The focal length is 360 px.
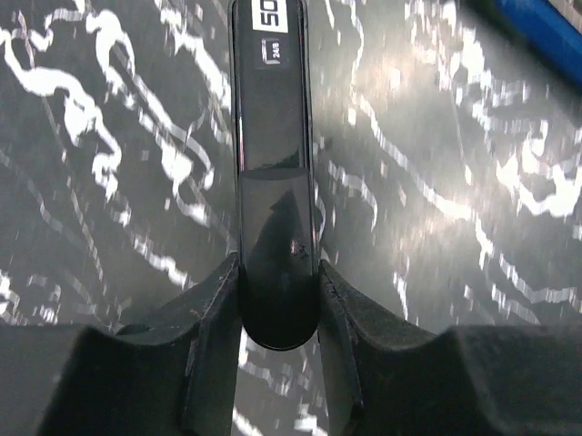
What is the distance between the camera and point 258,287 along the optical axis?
128 millimetres

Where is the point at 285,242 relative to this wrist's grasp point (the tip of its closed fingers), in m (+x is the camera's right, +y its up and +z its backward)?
(0.002, 0.011, 0.022)

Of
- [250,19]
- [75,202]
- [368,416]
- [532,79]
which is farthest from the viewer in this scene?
[75,202]

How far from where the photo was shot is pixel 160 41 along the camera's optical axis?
182 mm

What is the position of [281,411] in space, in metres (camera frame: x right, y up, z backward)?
(-0.002, -0.120, -0.223)

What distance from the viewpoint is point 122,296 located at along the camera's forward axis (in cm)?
21.8

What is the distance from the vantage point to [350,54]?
0.173 m

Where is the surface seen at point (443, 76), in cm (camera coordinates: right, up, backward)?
(7.6, 6.9, -17.0)

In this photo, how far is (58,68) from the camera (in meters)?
0.192

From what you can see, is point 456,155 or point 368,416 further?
point 456,155

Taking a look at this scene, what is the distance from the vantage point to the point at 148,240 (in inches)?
8.17

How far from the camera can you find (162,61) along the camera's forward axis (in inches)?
7.25

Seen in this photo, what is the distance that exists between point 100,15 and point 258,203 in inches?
5.65

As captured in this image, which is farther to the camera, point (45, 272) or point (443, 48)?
point (45, 272)

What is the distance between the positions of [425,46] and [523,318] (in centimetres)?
15.1

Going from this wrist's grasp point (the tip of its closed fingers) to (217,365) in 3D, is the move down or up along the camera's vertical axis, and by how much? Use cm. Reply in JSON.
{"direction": "down", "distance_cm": 1.8}

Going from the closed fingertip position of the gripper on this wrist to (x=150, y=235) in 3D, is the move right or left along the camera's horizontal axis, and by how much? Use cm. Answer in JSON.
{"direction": "left", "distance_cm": 7.6}

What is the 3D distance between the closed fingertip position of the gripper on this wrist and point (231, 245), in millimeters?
60

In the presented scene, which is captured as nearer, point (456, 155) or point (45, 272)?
point (456, 155)

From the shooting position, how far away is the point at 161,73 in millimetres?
186

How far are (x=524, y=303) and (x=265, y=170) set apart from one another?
0.530 ft

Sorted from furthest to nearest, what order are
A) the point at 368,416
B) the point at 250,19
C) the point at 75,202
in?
1. the point at 75,202
2. the point at 250,19
3. the point at 368,416

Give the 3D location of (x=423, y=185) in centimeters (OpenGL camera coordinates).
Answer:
(7.1, 1.8, -18.2)

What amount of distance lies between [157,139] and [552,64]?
197 mm

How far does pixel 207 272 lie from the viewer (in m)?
0.208

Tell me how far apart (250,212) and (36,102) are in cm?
15.8

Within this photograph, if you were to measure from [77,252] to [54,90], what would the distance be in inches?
3.68
